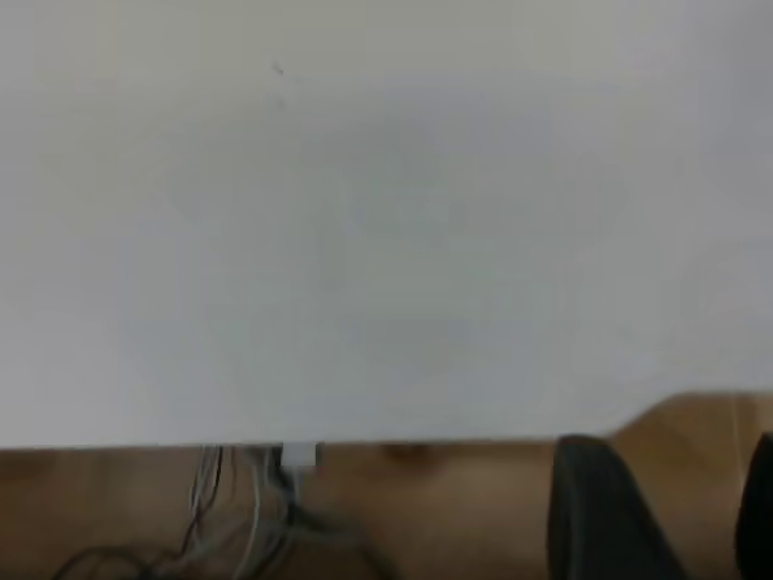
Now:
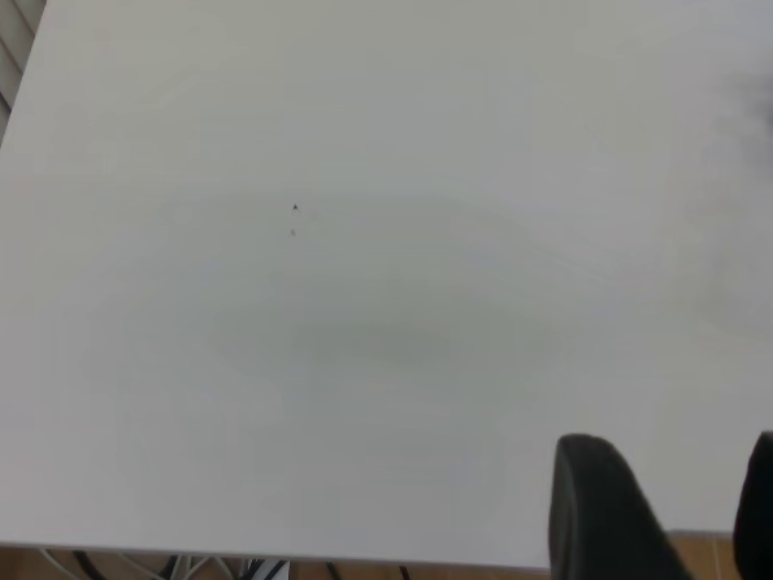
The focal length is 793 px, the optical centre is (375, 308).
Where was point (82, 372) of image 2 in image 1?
[80, 273]
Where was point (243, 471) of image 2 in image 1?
[255, 361]
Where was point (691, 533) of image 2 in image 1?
[701, 389]
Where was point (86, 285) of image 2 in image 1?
[68, 178]
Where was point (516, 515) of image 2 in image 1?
[527, 384]
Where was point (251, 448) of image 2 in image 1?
[260, 337]
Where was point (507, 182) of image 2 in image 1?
[507, 20]
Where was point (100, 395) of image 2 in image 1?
[103, 296]
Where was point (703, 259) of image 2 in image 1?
[722, 93]
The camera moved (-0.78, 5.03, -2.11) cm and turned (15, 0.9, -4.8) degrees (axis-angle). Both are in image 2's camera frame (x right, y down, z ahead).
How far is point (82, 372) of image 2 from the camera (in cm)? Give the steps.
In image 1: (80, 273)
Lens distortion: small
Without the rotation = (80, 273) rotated by (-15, -0.9, 4.8) degrees = (55, 457)
Parallax in y = 457 − 372 = 85 px
Pixels from centre = 457 − 308 = 149 px
Depth = (focal length × move down − pixels from centre × move ahead) ÷ parallax = (793 × 5.03 − 149 × (-2.11)) ÷ 85 = (3988.79 − (-314.39)) ÷ 85 = 4303.18 ÷ 85 = 50.6 cm
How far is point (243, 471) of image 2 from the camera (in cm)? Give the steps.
In image 1: (255, 361)
Lens distortion: small
Without the rotation = (255, 361) rotated by (-15, -0.9, 4.8) degrees = (222, 567)
Parallax in y = 567 − 471 = 96 px
Pixels from centre = 567 − 308 = 259 px
Depth = (focal length × move down − pixels from centre × move ahead) ÷ parallax = (793 × 5.03 − 259 × (-2.11)) ÷ 96 = (3988.79 − (-546.49)) ÷ 96 = 4535.28 ÷ 96 = 47.2 cm
